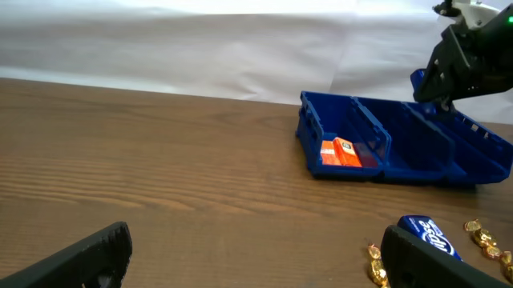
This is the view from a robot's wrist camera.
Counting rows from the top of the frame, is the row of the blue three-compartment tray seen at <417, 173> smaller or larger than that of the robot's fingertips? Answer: Smaller
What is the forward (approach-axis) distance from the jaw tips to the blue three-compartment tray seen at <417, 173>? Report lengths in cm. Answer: Approx. 27.3cm
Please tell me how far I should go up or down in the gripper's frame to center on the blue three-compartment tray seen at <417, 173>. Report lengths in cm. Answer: 13.8cm down
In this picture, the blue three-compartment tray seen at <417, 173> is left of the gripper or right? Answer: Right
